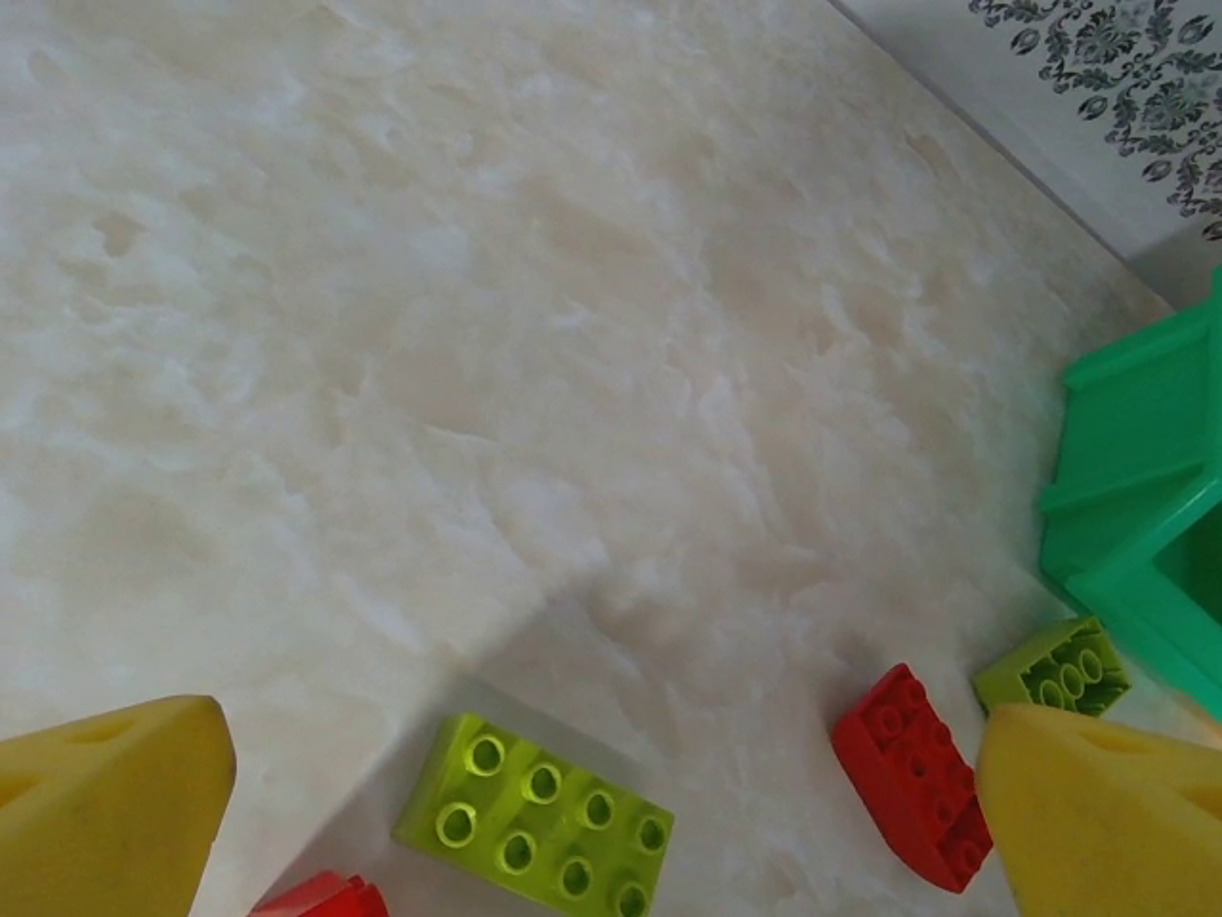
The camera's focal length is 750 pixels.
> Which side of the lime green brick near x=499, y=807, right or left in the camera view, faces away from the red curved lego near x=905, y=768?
left
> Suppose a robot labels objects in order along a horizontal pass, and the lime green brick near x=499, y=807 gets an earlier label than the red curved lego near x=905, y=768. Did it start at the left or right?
left
